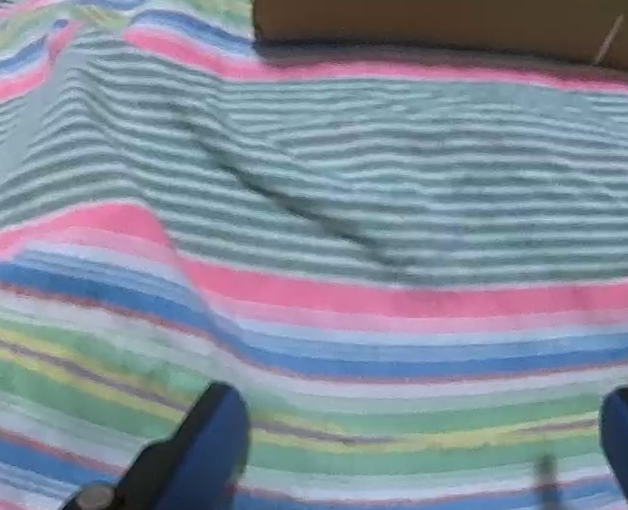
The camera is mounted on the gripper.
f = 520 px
Estimate depth: point column 410, row 362. No need to be exact.

147 millimetres

what is distance of point column 75, row 401 to the camera
No need to be exact.

107 millimetres

Estimate how far from the lens point column 168, row 392 is. No need to be exact.

121 millimetres

Farther one, point column 591, row 28 or point column 76, row 391?

point column 591, row 28

In terms of distance from the camera, by what margin does point column 324, row 353 exceed point column 139, row 392? No need to be exact.

27 millimetres

Judging from the image, how far is point column 76, row 391 from point column 410, row 362? No need to be exact.

92 millimetres

